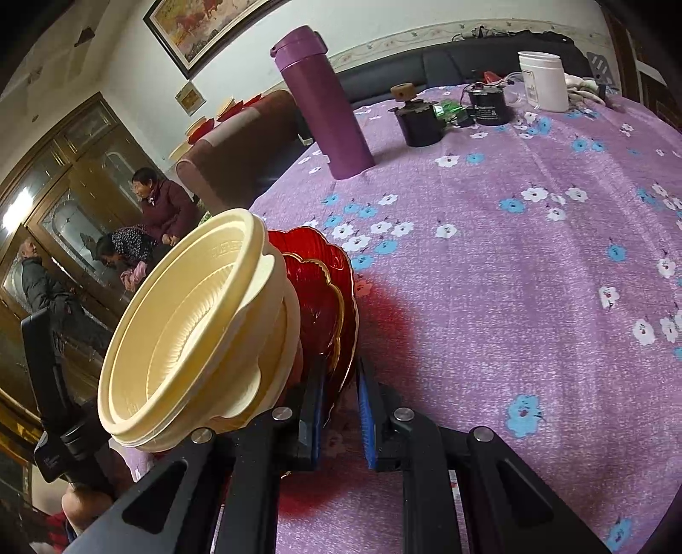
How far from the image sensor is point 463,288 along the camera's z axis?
164 mm

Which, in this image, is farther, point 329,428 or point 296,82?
point 296,82

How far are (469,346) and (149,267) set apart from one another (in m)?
2.374

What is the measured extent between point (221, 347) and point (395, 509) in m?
0.118

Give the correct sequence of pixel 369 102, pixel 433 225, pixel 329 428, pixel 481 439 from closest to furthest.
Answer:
pixel 481 439, pixel 329 428, pixel 433 225, pixel 369 102

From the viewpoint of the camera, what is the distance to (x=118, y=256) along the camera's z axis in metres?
1.669

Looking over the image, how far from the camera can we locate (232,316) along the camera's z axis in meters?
0.082

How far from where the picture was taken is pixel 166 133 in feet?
6.643

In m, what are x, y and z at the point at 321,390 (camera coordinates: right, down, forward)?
(-0.006, 0.036, 0.092)

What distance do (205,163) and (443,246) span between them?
4.194 ft

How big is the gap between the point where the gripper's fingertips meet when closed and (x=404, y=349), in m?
0.051

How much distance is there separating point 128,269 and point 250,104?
5.658 feet

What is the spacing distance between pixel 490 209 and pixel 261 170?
1454 millimetres

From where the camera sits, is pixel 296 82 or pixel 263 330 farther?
pixel 296 82

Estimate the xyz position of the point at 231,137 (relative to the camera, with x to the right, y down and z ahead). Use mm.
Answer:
(-564, -835, 1140)

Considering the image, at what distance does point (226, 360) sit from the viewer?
3.17 inches

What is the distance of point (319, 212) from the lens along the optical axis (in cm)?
30.8

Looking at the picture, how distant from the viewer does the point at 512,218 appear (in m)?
0.175

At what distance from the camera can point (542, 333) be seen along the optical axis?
0.119m

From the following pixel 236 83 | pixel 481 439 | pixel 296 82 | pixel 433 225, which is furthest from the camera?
pixel 236 83

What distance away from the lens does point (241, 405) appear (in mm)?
83

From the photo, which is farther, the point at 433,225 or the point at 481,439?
the point at 433,225

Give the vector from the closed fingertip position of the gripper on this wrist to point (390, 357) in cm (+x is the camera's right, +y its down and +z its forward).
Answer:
(3.3, 0.4, 3.1)

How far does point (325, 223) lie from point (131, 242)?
2235 millimetres

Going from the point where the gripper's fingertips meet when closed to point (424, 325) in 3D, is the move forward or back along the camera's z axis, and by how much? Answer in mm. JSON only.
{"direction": "forward", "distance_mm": 33}

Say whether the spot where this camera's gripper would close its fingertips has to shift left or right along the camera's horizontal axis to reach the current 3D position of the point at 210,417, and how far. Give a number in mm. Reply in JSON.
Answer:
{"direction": "left", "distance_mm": 46}

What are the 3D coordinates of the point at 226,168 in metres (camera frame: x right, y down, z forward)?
(-0.576, -0.651, 1.169)
